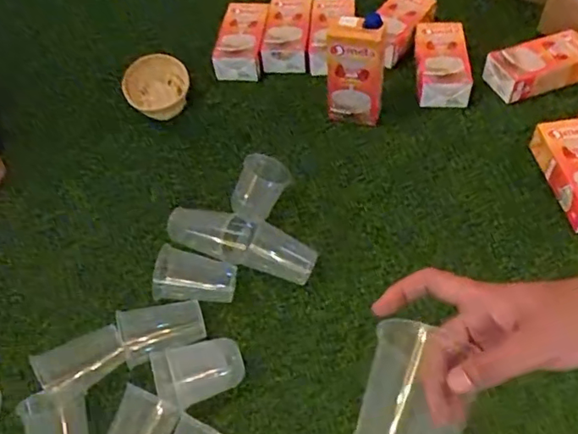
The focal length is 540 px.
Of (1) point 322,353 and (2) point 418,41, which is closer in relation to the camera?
(1) point 322,353

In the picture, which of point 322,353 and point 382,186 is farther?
point 382,186

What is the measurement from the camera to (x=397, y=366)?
0.42m

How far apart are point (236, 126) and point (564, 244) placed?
2.045 feet

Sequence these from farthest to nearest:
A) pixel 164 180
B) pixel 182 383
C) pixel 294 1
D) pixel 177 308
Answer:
pixel 294 1 → pixel 164 180 → pixel 177 308 → pixel 182 383

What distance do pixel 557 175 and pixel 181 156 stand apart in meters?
0.66

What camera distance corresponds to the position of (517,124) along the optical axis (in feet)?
3.44

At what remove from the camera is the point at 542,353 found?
326 millimetres

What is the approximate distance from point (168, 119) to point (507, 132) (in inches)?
25.81

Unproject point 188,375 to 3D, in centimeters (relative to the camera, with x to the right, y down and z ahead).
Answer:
(-13.4, 21.1, 71.4)

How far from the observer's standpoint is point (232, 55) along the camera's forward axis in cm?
106.6

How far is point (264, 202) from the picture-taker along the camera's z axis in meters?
0.90

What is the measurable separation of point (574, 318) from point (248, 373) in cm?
50.4

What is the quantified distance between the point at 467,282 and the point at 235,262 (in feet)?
1.70

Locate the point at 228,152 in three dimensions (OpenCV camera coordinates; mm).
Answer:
(-117, -126, 1042)

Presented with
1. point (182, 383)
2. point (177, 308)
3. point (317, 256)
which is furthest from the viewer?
point (317, 256)

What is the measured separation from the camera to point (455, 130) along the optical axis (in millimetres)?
1013

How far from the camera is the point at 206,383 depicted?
28.29 inches

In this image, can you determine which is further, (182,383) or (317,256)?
(317,256)

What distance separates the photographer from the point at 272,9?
3.790 feet

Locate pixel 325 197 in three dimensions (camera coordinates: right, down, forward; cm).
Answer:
(6.2, -3.4, 91.7)

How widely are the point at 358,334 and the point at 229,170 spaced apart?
41.8 centimetres

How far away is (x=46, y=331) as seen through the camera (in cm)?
82.1
